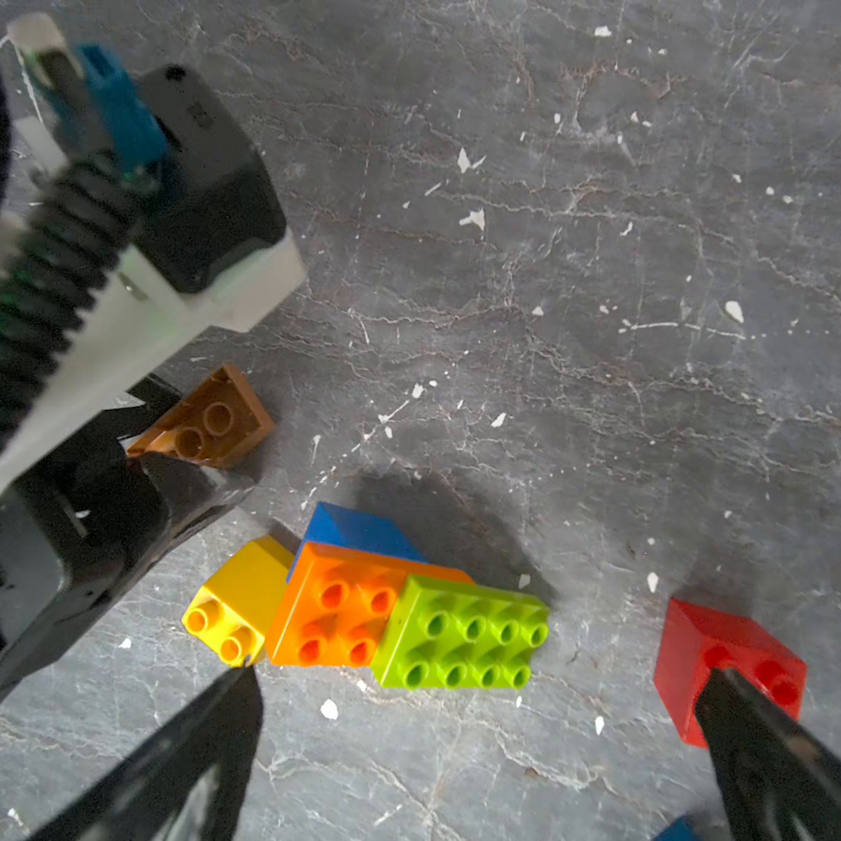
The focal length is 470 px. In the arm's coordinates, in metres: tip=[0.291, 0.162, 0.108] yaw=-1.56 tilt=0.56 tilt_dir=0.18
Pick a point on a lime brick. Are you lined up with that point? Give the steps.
Lime brick: pixel (465, 635)
Going straight down, the gripper lands at: (513, 587)
Error right in the image ~ -0.014 m
Error up in the image ~ -0.009 m
Image right, in the arm's axes = (cos(yaw), sin(yaw)) = (cos(-1.56), sin(-1.56)) = (0.011, -1.000)
Image up, in the arm's axes = (-sin(yaw), cos(yaw)) = (1.000, 0.011)
Move = error right * image right + error up * image up = -0.014 * (0.011, -1.000) + (-0.009) * (1.000, 0.011) = (-0.009, 0.014) m
New position = tip + move = (0.291, 0.162) + (-0.009, 0.014) = (0.282, 0.176) m
Length of the move = sqrt((-0.009)**2 + 0.014**2) = 0.017 m
Lined up (within 0.02 m)? 0.017 < 0.02, so yes
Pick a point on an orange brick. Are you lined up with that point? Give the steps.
Orange brick: pixel (329, 626)
Going straight down, the gripper lands at: (513, 587)
Error right in the image ~ -0.052 m
Error up in the image ~ -0.002 m
Image right, in the arm's axes = (cos(yaw), sin(yaw)) = (cos(-1.56), sin(-1.56)) = (0.011, -1.000)
Image up, in the arm's axes = (-sin(yaw), cos(yaw)) = (1.000, 0.011)
Move = error right * image right + error up * image up = -0.052 * (0.011, -1.000) + (-0.002) * (1.000, 0.011) = (-0.003, 0.052) m
New position = tip + move = (0.291, 0.162) + (-0.003, 0.052) = (0.288, 0.214) m
Length of the move = sqrt((-0.003)**2 + 0.052**2) = 0.052 m
Lined up (within 0.02 m)? 0.052 >= 0.02, so no
